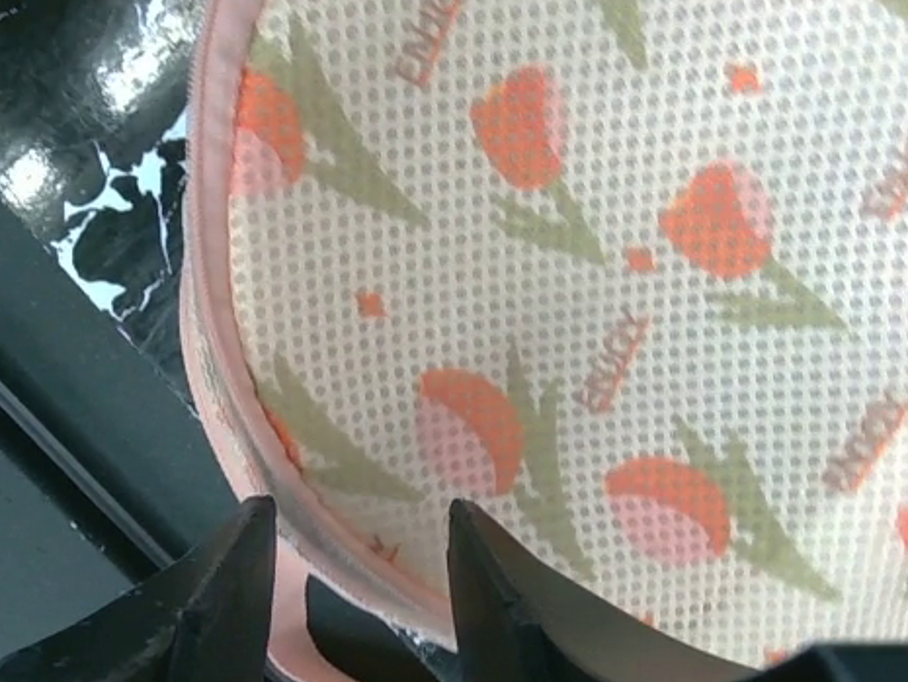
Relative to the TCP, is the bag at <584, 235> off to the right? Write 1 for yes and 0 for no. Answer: 1
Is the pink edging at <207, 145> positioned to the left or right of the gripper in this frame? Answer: left
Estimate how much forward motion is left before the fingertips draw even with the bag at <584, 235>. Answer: 44 mm
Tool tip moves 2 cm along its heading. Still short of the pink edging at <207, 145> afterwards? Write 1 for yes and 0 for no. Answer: 1
